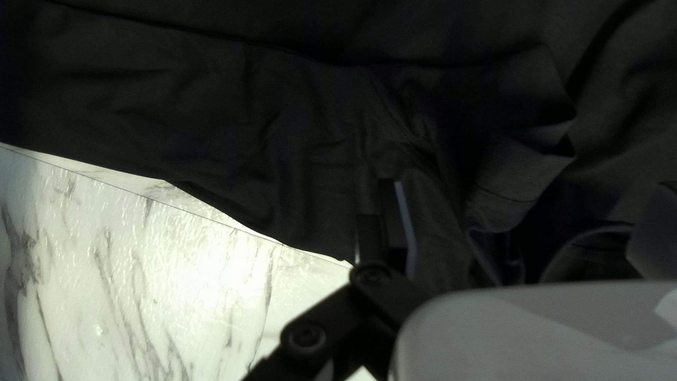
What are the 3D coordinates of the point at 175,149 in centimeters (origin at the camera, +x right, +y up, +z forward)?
(-13.3, 3.3, 34.2)

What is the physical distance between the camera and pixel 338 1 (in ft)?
0.974

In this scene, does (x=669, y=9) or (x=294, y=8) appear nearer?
(x=669, y=9)

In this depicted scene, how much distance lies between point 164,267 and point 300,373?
33.5cm

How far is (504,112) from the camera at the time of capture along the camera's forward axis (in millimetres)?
272

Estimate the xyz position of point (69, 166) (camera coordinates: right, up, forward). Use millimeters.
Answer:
(-249, 22, 389)

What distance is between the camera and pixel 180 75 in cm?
33.8

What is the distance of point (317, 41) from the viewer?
0.305m

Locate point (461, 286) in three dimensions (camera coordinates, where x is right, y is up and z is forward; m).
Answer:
(0.090, -0.070, 0.304)

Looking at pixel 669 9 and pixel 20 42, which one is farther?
pixel 20 42

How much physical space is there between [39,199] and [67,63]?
0.454 ft

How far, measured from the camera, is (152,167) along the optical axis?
0.350m

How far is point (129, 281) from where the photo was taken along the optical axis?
0.397m

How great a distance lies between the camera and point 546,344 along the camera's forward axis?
0.216 ft

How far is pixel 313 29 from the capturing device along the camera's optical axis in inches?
12.00

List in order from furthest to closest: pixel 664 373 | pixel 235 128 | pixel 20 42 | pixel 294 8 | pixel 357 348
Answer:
pixel 20 42 > pixel 235 128 > pixel 294 8 > pixel 357 348 > pixel 664 373

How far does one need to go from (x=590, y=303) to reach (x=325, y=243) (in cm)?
25.8

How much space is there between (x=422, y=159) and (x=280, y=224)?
4.77 inches

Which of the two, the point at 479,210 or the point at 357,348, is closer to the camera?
the point at 357,348

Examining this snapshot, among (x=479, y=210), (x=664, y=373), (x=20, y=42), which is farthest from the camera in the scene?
(x=20, y=42)

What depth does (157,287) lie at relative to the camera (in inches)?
15.37

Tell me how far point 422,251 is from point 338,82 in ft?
0.444

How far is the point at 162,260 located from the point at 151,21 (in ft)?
0.670
